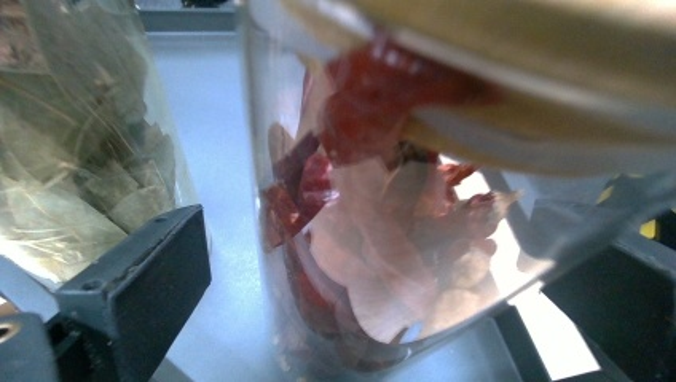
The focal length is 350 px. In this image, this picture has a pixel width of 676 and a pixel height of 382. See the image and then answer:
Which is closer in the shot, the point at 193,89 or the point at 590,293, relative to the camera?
the point at 590,293

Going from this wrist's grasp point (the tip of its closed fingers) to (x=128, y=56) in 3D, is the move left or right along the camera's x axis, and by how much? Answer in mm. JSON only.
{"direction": "left", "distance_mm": 65}

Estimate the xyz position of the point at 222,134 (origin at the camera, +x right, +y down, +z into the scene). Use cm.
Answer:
(-7.5, -3.7, 22.7)

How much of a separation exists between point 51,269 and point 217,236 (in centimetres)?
7.6

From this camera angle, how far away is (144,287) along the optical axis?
61 mm

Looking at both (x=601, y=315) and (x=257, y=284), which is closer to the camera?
(x=601, y=315)

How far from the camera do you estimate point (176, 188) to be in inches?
5.32

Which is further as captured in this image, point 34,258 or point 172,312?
point 34,258

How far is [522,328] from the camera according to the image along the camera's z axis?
0.156 m

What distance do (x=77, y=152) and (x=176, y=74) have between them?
0.625 ft

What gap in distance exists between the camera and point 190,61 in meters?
0.270

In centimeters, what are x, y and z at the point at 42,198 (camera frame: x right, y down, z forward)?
(-8.7, 0.2, 10.1)

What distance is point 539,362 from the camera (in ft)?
0.484

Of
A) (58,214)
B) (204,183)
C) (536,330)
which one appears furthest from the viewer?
(204,183)

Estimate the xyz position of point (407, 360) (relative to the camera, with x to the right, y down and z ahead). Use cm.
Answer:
(3.2, 7.7, 15.7)

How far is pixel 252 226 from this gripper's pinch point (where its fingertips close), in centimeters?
9.4

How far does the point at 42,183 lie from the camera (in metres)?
0.094

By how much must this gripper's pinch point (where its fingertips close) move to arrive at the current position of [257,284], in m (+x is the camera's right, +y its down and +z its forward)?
(-0.048, 0.039, 0.057)

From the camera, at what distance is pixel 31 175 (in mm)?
91

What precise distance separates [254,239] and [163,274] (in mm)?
117

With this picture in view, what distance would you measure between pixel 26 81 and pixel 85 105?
1.3 cm

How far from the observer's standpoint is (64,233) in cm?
11.2

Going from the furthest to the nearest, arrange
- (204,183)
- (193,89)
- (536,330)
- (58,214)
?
1. (193,89)
2. (204,183)
3. (536,330)
4. (58,214)

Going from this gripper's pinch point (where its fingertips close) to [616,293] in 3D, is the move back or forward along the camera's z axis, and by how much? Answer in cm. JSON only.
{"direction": "back", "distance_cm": 4.6}

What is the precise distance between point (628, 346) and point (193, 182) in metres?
0.197

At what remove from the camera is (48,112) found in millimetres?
81

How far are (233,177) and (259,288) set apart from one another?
0.071 metres
